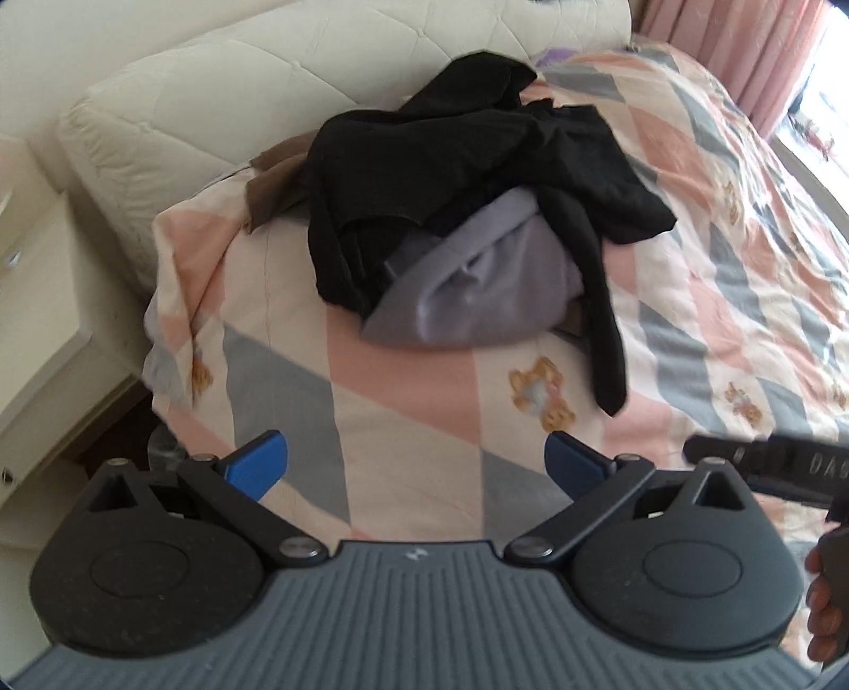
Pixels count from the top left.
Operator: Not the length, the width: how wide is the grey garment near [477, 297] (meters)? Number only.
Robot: 0.100
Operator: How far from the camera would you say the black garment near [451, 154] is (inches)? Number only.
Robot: 11.8
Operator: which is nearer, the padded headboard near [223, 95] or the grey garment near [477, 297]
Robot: grey garment
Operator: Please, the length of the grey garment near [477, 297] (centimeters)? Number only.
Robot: 19.2
